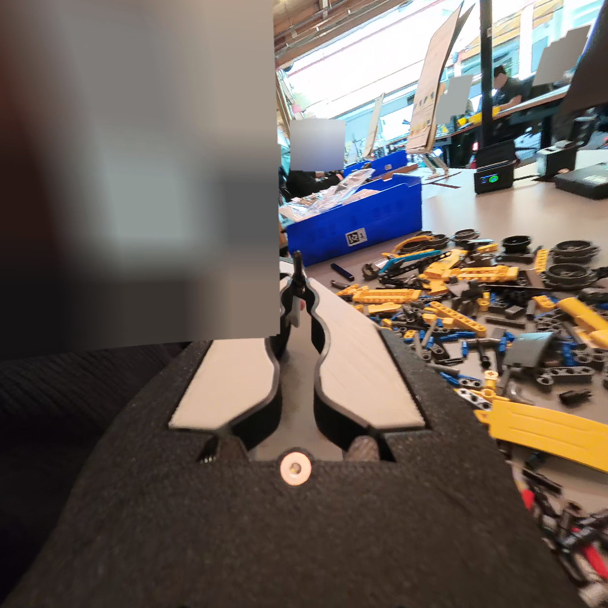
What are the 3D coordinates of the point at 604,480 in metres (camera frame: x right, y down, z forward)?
(0.154, 0.090, 0.132)

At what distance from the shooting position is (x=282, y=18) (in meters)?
4.603

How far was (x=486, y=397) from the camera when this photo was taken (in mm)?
183

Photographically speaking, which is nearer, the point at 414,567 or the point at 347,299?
the point at 414,567

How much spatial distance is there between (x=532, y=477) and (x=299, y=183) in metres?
2.447

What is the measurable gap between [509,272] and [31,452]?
442 mm

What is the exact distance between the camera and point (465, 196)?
0.650m

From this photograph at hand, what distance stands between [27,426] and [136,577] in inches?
8.17

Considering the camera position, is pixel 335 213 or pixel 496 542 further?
pixel 335 213

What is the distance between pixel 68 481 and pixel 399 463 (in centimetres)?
23.5

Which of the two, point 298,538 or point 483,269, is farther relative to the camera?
point 483,269

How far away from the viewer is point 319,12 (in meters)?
4.428

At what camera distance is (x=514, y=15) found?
14.748 feet

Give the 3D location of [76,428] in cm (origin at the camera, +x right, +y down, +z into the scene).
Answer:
(-16.7, 9.2, 19.0)

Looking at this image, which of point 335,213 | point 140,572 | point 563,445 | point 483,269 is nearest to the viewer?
point 140,572

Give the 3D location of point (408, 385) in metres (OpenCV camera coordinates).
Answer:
(0.030, 0.023, 0.075)

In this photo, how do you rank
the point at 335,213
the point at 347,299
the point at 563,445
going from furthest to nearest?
the point at 335,213 > the point at 347,299 > the point at 563,445

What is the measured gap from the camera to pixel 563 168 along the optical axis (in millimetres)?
527

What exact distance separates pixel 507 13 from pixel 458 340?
741.6 centimetres

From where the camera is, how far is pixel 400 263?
1.340 ft

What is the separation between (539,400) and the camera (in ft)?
0.576

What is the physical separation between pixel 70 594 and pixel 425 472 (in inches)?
2.48

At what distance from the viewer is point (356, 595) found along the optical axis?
0.038m
